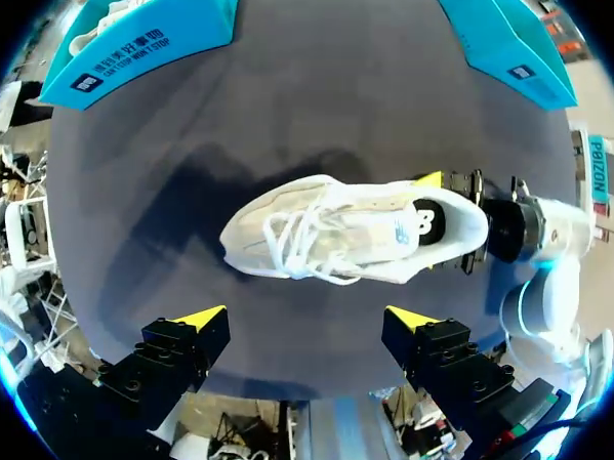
The distance between the camera and point (122, 198) comes out to 255 mm.
Relative to the camera, point (327, 380) sits at a depth of 332 mm.
The depth of point (230, 344) is 310 mm.
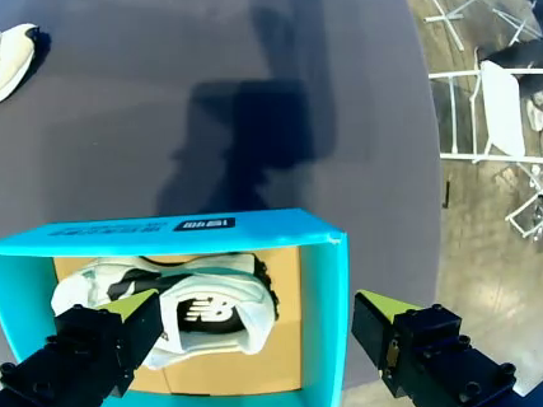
The distance between the camera and point (154, 137) comes out to 303 mm.
Relative to the camera, point (246, 345) sits at a depth of 223 mm.
The depth of point (126, 342) is 74 mm.
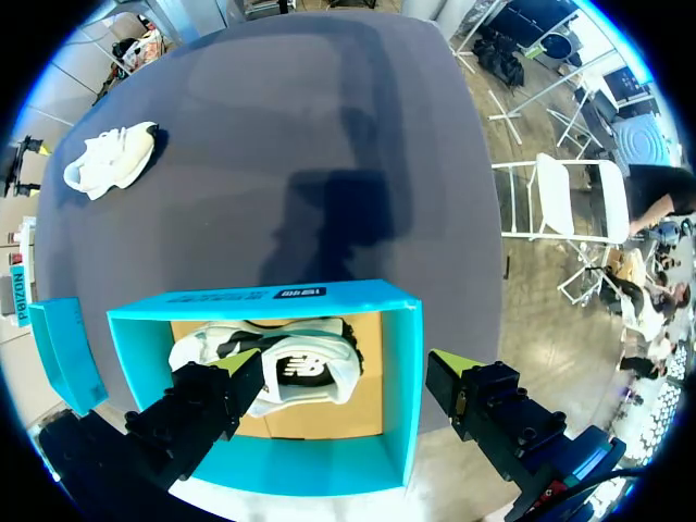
The distance between the camera and point (307, 159) comes out to 312 mm.
Relative to the camera, point (477, 109) sits at a depth of 1109 mm.
The depth of point (286, 176) is 311 mm.
